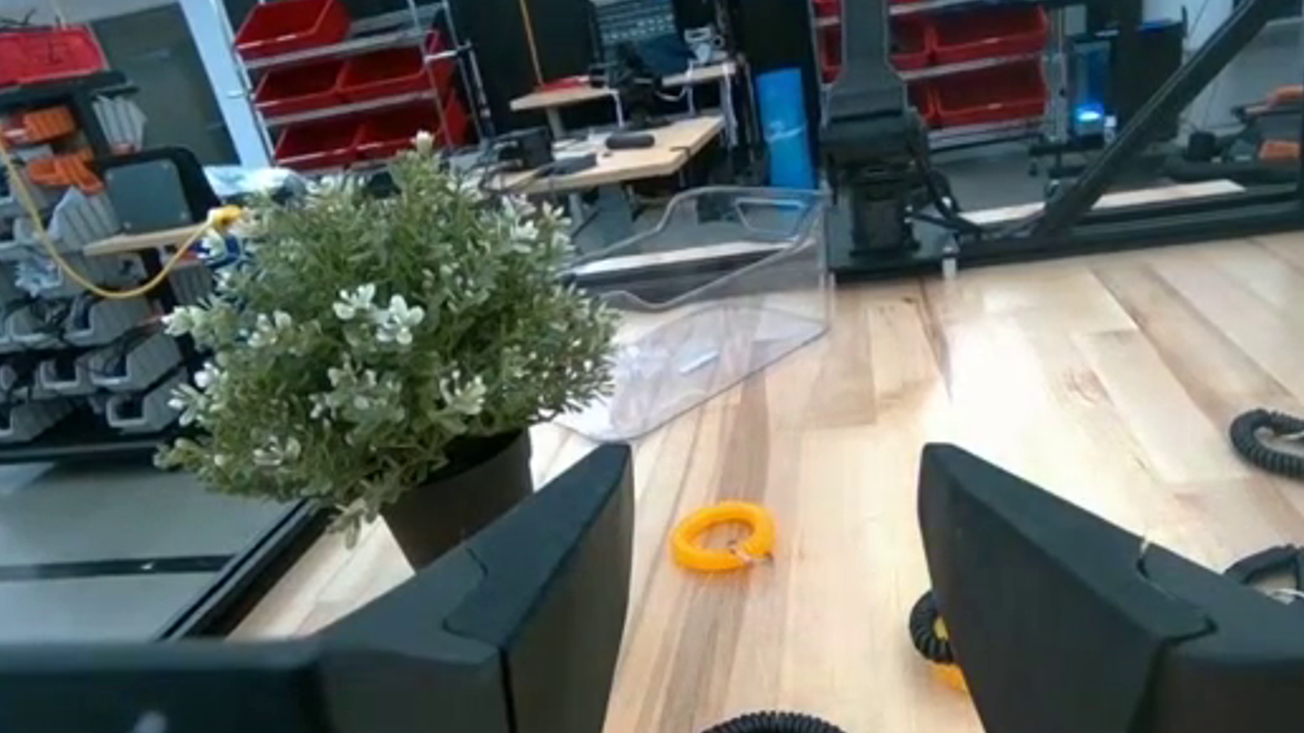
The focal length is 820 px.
Which side, left or right, should the arm veer to deliberately nudge the plant?
[A] left
[B] right
Answer:
A
Split the photo with one vertical cut so the plant and the orange keychain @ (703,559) land in different parts: is the orange keychain in the right or left part?
[A] right
[B] left
Answer:
A
In a y-up frame laid over the photo, is the y component of the offset vector from the orange keychain toward the plant positive or negative?
[A] positive
[B] negative
Answer:
A
